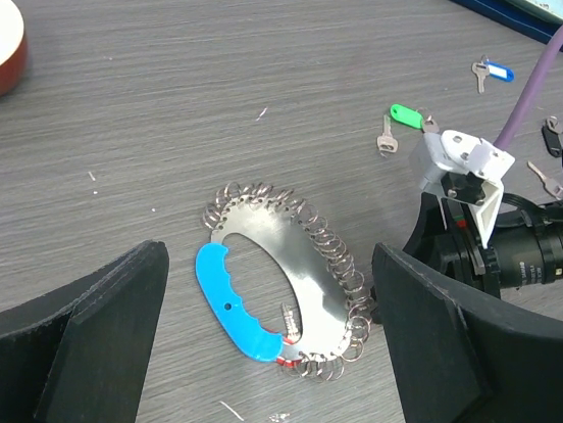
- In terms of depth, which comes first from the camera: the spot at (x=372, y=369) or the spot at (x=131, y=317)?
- The spot at (x=131, y=317).
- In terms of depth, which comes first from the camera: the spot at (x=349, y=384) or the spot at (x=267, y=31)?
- The spot at (x=349, y=384).
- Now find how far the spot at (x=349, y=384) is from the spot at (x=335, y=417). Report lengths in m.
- 0.029 m.
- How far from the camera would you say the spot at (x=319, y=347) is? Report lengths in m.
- 0.355 m.
